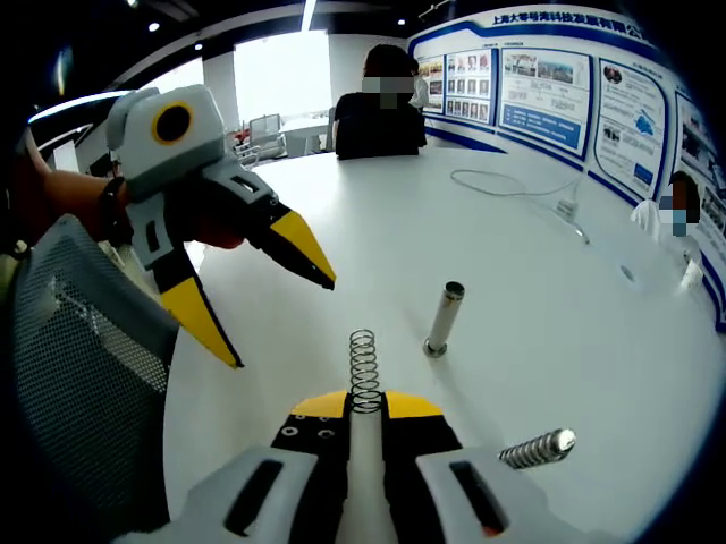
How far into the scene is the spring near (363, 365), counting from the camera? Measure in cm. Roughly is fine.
Approximately 15 centimeters
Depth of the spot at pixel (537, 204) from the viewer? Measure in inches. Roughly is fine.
Approximately 14 inches
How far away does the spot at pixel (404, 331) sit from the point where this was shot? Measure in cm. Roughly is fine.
Approximately 17 centimeters
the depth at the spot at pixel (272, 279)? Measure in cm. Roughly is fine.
Approximately 22 centimeters
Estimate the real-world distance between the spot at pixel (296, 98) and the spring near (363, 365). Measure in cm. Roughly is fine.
Approximately 462 centimeters
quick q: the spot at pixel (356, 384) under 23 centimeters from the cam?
Yes
